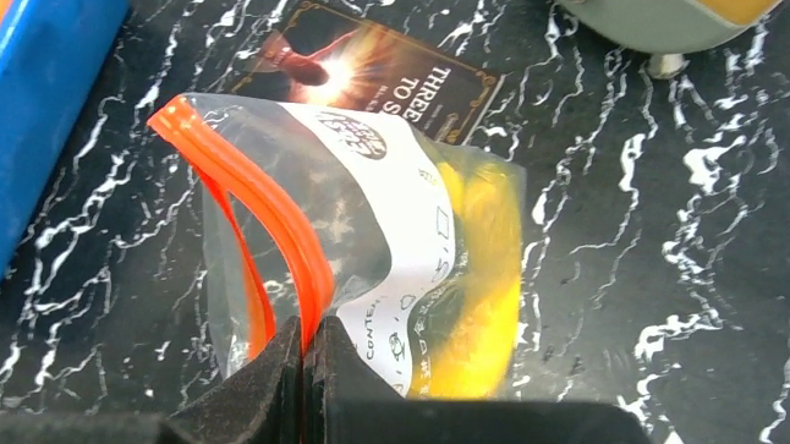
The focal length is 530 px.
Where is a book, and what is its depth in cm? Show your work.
Pixel: (334, 60)
Endpoints: (263, 44), (493, 97)
Apparent span = √((493 - 263)² + (97 - 44)²) = 236 px
True span ≈ 21.3 cm
Distance = focal length × true span / apparent span = 530 × 21.3 / 236 = 47.8 cm
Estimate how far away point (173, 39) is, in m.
0.52
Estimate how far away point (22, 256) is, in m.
0.47
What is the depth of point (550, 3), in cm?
47.2
